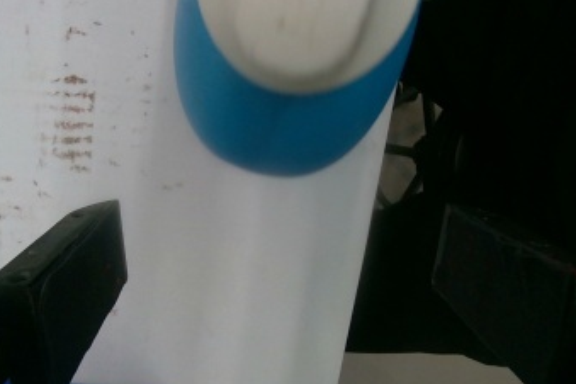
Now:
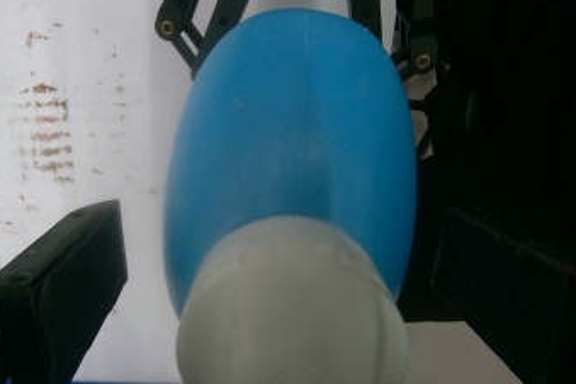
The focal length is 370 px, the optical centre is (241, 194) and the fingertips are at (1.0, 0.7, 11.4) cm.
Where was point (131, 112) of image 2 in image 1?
[154, 110]
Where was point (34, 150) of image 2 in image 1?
[56, 137]
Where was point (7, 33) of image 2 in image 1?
[49, 26]
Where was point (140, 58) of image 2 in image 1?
[169, 60]
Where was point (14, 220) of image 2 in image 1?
[23, 204]
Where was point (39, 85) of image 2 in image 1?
[71, 77]
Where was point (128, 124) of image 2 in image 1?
[150, 121]
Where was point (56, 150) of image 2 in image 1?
[77, 139]
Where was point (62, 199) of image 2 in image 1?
[75, 188]
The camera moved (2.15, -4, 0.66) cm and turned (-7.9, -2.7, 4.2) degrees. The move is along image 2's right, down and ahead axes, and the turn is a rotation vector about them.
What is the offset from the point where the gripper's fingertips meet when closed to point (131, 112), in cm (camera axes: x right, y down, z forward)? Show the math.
In image 1: (154, 110)
Lens distortion: small
Without the rotation = (154, 110) rotated by (7.9, 2.7, -4.2) degrees = (161, 62)
Shift in y = 62 − 112 = -50 px
Pixels from centre = 62 − 194 = -132 px
Depth = (focal length × move down − pixels from centre × move ahead) ÷ shift = (370 × (-4) − (-132) × 0.66) ÷ (-50) = (-1480 − (-87.12)) ÷ (-50) = -1392.88 ÷ (-50) = 27.9 cm
Right of the camera = (x − centre x) × depth ÷ focal length = (131 − 241) × 27.9 ÷ 370 = -8.3 cm
Down from the camera = (y − centre y) × depth ÷ focal length = (112 − 194) × 27.9 ÷ 370 = -6.2 cm
From the fingertips = (right, down, depth) − fingertips = (-8.3, -6.2, 27.9) − (1.0, 0.7, 11.4) = (-9.3, -6.9, 16.5) cm
Between the fingers? no
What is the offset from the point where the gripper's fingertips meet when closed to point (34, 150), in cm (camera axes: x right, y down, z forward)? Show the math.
In image 1: (56, 137)
Lens distortion: small
Without the rotation = (56, 137) rotated by (7.9, 2.7, -4.2) degrees = (67, 99)
Shift in y = 99 − 150 = -51 px
Pixels from centre = 99 − 194 = -95 px
Depth = (focal length × move down − pixels from centre × move ahead) ÷ shift = (370 × (-4) − (-95) × 0.66) ÷ (-51) = (-1480 − (-62.7)) ÷ (-51) = -1417.3 ÷ (-51) = 27.8 cm
Right of the camera = (x − centre x) × depth ÷ focal length = (34 − 241) × 27.8 ÷ 370 = -15.6 cm
Down from the camera = (y − centre y) × depth ÷ focal length = (150 − 194) × 27.8 ÷ 370 = -3.3 cm
From the fingertips = (right, down, depth) − fingertips = (-15.6, -3.3, 27.8) − (1.0, 0.7, 11.4) = (-16.6, -4.0, 16.4) cm
Between the fingers? no
